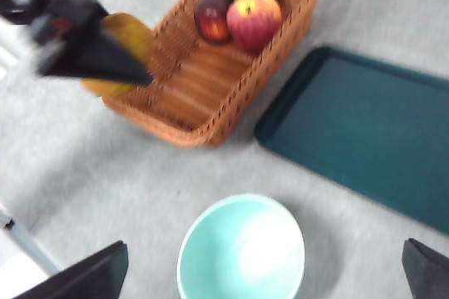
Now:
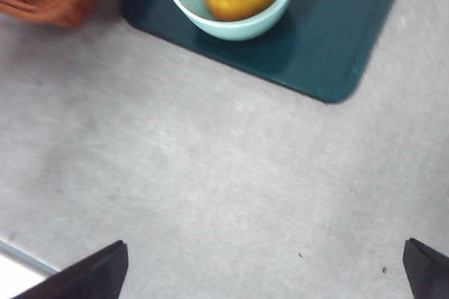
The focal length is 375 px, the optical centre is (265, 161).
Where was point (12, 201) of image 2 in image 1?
out of view
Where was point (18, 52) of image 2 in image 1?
[167, 164]
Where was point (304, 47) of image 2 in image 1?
[430, 175]
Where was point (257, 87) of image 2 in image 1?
[376, 213]
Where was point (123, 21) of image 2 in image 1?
[254, 142]
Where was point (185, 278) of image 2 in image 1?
out of view
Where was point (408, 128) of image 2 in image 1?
out of view
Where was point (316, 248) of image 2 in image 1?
out of view
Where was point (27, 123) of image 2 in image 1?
[163, 227]
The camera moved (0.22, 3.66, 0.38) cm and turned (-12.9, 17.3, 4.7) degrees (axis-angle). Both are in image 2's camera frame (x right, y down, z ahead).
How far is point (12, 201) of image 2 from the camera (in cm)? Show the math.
Same point in image 1: out of view, so can't triangulate
Estimated depth ≈ 36.8 cm
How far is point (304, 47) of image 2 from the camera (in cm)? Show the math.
Same point in image 1: (430, 175)
Lens distortion: small
Without the rotation = (430, 175) rotated by (12.9, -17.3, -4.7) degrees = (306, 83)
Shift in y = 83 − 47 = 36 px
Pixels from centre = 83 − 161 = -78 px
Depth = (focal length × move down − pixels from centre × move ahead) ÷ shift = (375 × 3.66 − (-78) × 0.38) ÷ 36 = (1372.5 − (-29.64)) ÷ 36 = 1402.14 ÷ 36 = 38.9 cm
